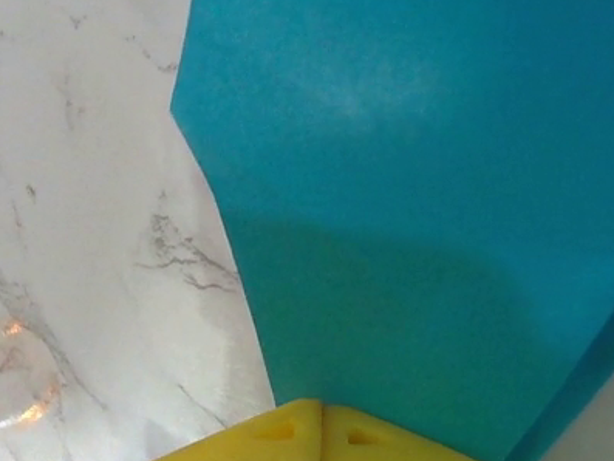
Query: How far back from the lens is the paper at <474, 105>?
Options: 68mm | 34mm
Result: 68mm
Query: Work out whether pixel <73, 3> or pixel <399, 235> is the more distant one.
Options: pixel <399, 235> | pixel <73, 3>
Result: pixel <73, 3>
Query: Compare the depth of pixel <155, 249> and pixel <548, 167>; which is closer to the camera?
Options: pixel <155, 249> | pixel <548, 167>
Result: pixel <548, 167>
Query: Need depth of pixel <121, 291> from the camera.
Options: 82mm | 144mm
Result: 144mm
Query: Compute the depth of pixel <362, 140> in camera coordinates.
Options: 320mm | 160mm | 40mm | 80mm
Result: 80mm
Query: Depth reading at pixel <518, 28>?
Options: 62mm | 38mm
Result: 62mm
